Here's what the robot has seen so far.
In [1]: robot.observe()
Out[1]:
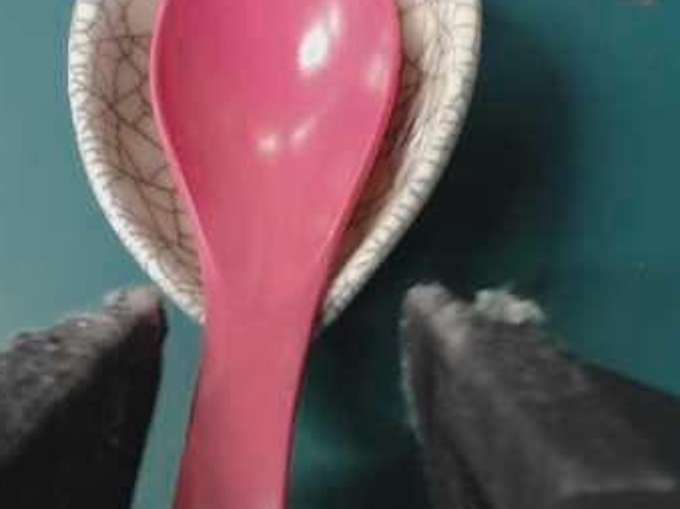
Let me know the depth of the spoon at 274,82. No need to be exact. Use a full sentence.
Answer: Relative to the camera, the spoon at 274,82 sits at a depth of 20 cm.
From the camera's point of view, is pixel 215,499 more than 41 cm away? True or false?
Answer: False
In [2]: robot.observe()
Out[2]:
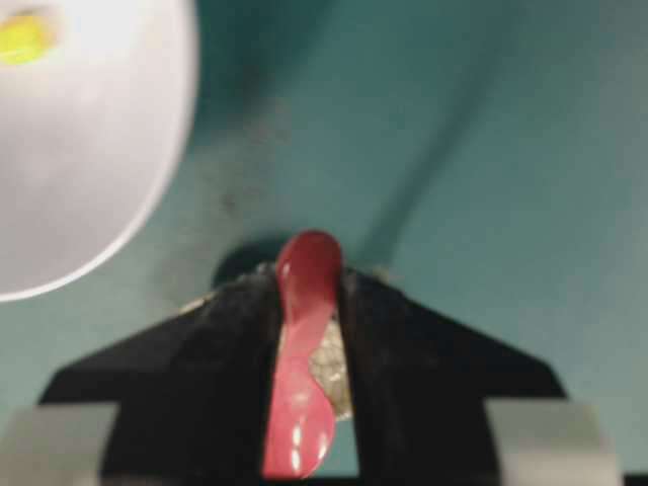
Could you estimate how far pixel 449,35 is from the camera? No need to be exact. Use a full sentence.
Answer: The distance from the camera to pixel 449,35 comes out to 23 cm.
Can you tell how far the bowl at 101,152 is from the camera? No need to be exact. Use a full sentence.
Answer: Measured from the camera, the bowl at 101,152 is 23 cm away.
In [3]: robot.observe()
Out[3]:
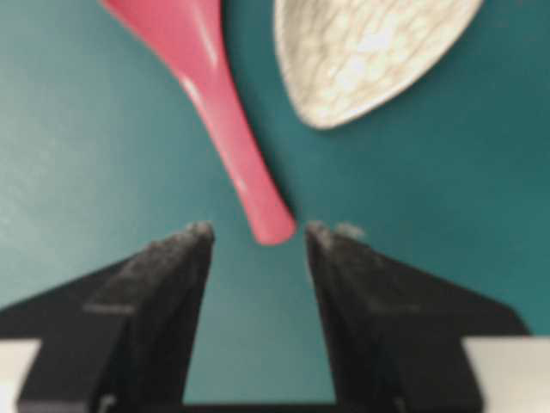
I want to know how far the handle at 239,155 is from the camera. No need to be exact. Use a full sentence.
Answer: From the lens, the handle at 239,155 is about 21 cm away.
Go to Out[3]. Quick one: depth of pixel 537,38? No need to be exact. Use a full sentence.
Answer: The depth of pixel 537,38 is 21 cm.
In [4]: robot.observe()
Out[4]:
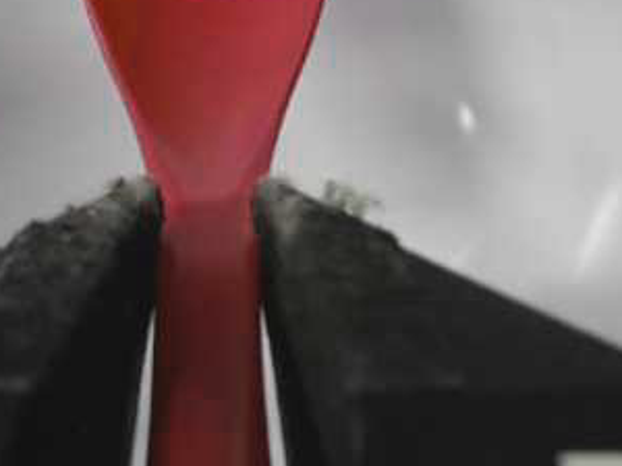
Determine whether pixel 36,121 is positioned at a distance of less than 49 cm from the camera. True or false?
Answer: True
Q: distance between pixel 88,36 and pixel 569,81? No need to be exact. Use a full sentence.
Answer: The vector from pixel 88,36 to pixel 569,81 has a length of 8 cm.
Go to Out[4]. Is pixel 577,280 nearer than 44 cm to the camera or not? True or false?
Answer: True
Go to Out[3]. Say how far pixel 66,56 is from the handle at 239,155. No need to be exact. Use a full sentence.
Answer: The 3D distance between pixel 66,56 and the handle at 239,155 comes to 7 cm.
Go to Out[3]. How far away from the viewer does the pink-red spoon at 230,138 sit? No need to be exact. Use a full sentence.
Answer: The distance from the camera to the pink-red spoon at 230,138 comes out to 20 cm.
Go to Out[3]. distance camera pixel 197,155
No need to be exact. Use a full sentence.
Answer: From the lens, pixel 197,155 is about 21 cm away.
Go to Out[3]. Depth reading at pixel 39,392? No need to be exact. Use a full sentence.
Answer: The estimated depth of pixel 39,392 from the camera is 7 cm.
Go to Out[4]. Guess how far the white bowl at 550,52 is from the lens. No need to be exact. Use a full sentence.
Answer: Looking through the camera, the white bowl at 550,52 is about 21 cm away.
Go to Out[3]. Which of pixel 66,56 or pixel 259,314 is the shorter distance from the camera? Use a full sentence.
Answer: Between pixel 259,314 and pixel 66,56, the nearer to the camera turns out to be pixel 66,56.
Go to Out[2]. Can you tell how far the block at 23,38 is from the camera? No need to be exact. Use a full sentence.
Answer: The depth of the block at 23,38 is 22 cm.
